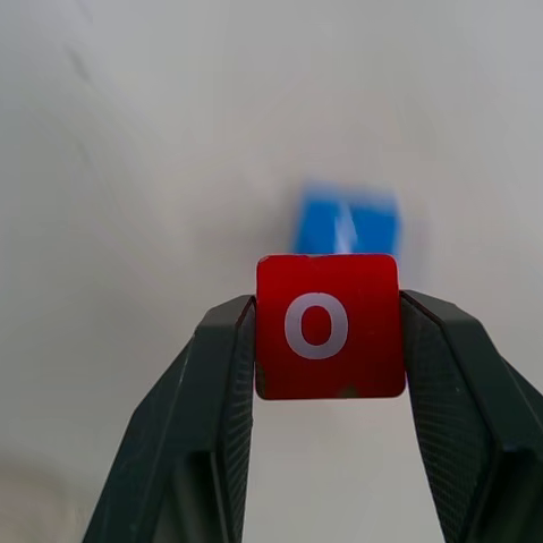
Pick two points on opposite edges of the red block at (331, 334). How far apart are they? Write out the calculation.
Physical size ~ 3.0 cm
Endpoints: (331, 255), (331, 397)
Apparent size = 397 - 255 = 142 px
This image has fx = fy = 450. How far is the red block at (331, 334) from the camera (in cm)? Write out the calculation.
Distance = focal length * physical size / apparent size = 450 * 3.0 / 142 = 9.5 cm
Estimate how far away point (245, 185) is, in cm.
18.5
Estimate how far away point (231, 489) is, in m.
0.064
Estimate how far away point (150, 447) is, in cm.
6.1
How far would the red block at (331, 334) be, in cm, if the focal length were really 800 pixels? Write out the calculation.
Distance = focal length * physical size / apparent size = 800 * 3.0 / 142 = 16.9 cm
